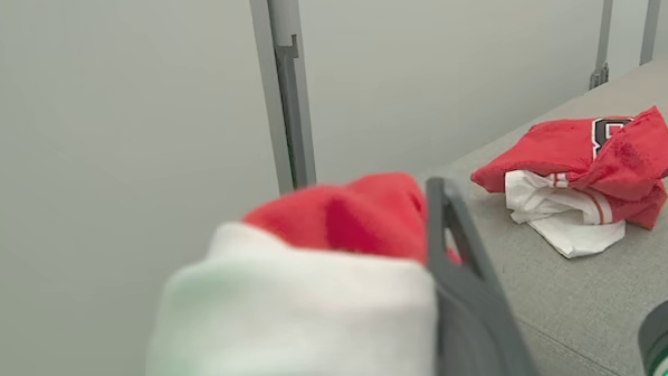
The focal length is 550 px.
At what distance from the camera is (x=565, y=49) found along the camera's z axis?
1.309 meters

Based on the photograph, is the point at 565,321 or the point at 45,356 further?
the point at 45,356

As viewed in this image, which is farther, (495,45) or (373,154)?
(495,45)

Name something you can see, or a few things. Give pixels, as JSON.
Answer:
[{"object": "cuff", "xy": [292, 330]}]

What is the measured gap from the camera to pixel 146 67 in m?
0.677

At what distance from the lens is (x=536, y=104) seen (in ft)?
4.288

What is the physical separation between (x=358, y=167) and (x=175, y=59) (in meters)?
0.377

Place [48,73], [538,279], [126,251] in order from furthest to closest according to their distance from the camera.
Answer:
[126,251] → [48,73] → [538,279]

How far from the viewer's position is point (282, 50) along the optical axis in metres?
0.798

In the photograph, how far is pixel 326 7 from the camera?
0.812 meters

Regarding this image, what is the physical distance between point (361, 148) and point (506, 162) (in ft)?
1.434

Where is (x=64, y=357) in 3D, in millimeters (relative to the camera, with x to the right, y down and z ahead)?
(-319, 202, 721)

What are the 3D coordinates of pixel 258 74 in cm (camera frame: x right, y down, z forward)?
(-10.2, -15.8, 77.9)

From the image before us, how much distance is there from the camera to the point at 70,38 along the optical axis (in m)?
0.615

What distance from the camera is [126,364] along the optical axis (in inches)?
30.73

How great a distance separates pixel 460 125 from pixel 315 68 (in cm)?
41.6

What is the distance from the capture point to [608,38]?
4.532 ft

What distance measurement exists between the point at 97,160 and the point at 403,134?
53.2 centimetres
